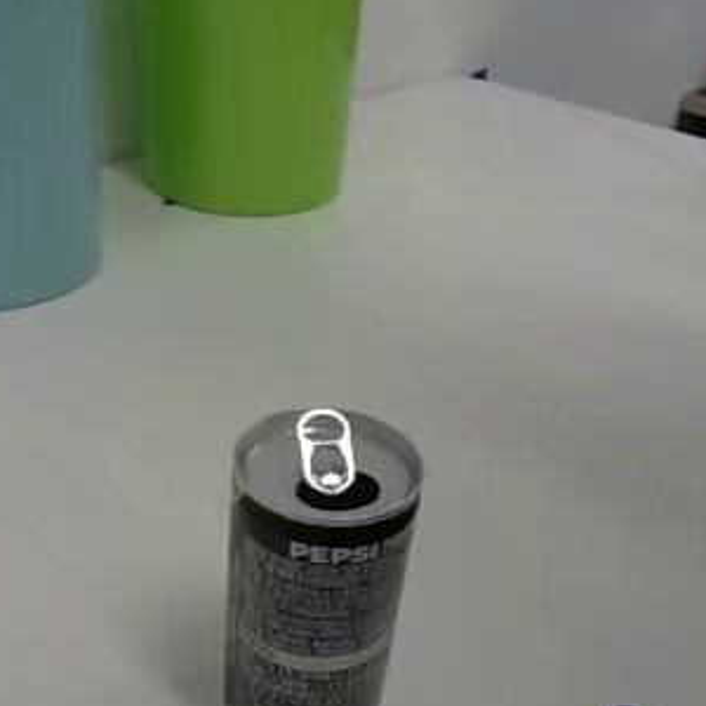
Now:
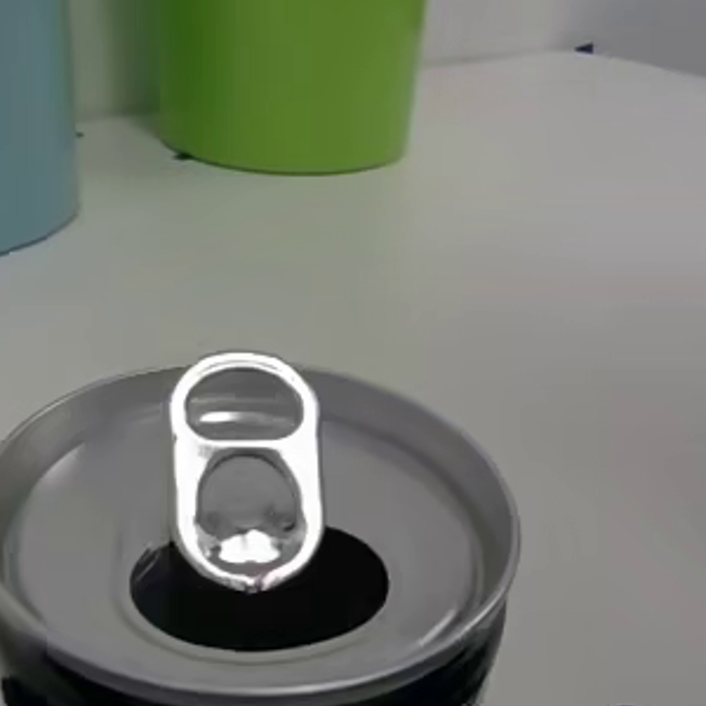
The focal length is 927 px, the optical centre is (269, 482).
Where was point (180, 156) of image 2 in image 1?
[166, 202]
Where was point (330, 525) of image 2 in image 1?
[358, 470]
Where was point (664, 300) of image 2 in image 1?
[529, 311]
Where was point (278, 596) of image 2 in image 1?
[342, 495]
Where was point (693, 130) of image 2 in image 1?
[560, 159]
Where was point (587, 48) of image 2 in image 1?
[482, 74]
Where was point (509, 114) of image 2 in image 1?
[418, 148]
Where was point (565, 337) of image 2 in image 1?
[461, 344]
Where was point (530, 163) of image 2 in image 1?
[435, 196]
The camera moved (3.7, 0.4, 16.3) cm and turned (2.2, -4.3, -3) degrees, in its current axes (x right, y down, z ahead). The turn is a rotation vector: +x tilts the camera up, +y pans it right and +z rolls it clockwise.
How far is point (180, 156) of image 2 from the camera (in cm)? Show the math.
In image 1: (166, 202)
Lens distortion: small
Without the rotation = (166, 202) rotated by (-2.2, 4.3, 3) degrees = (250, 239)
Parallax in y = 239 − 156 = 83 px
Pixels from centre = 239 − 482 = -243 px
Depth = (focal length × move down − pixels from centre × move ahead) ÷ parallax = (927 × 0.4 − (-243) × 16.3) ÷ 83 = (370.8 − (-3960.9)) ÷ 83 = 4331.7 ÷ 83 = 52.2 cm
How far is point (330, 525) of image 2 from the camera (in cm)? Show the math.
In image 1: (358, 470)
Lens distortion: small
Without the rotation = (358, 470) rotated by (-2.2, 4.3, 3) degrees = (428, 512)
Parallax in x = 428 − 330 = 98 px
Pixels from centre = 428 − 269 = 159 px
Depth = (focal length × move right − pixels from centre × move ahead) ÷ parallax = (927 × 3.7 − 159 × 16.3) ÷ 98 = (3429.9 − 2591.7) ÷ 98 = 838.2 ÷ 98 = 8.6 cm
